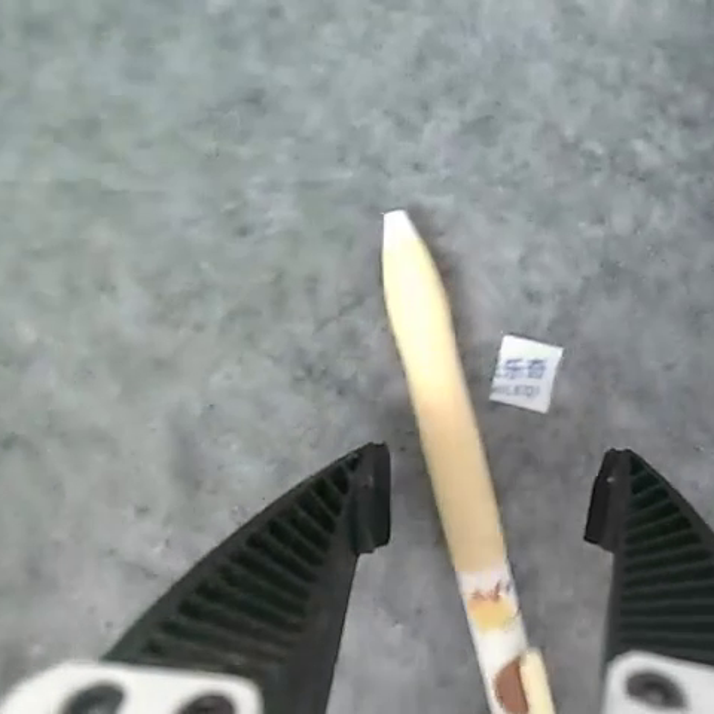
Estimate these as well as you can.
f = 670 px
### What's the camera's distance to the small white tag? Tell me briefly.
That's 13.3 centimeters.

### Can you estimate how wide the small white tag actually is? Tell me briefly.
Looks like 1.2 centimeters.

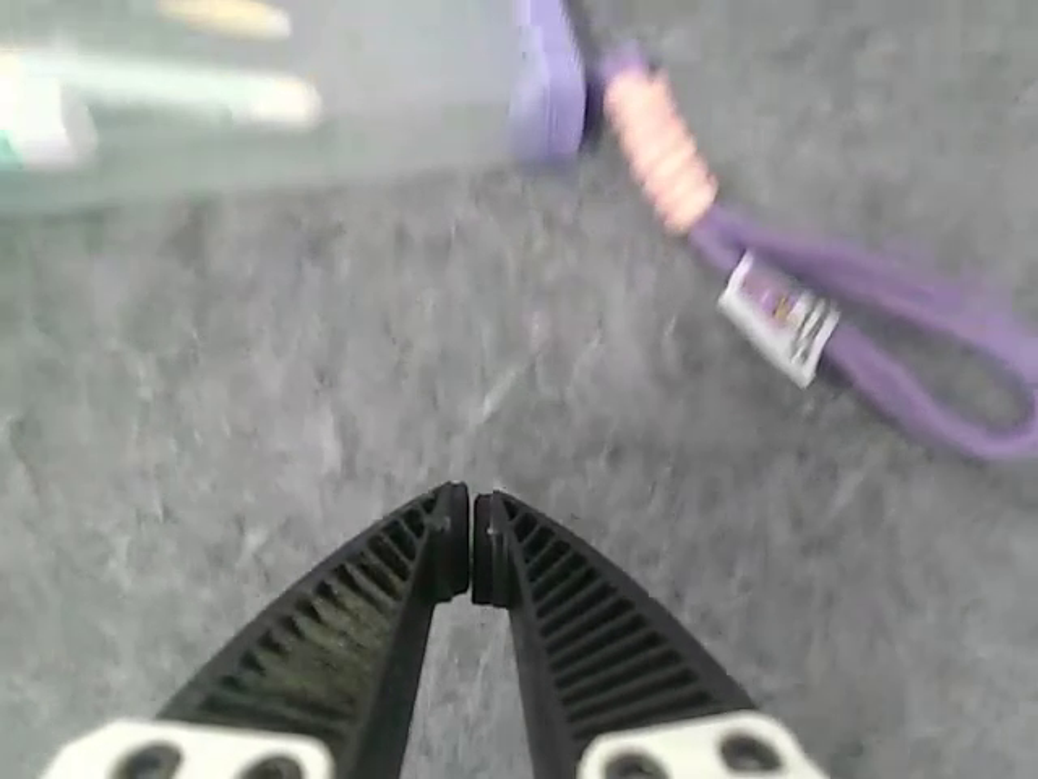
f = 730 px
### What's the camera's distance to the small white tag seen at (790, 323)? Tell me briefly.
That's 18.2 centimeters.

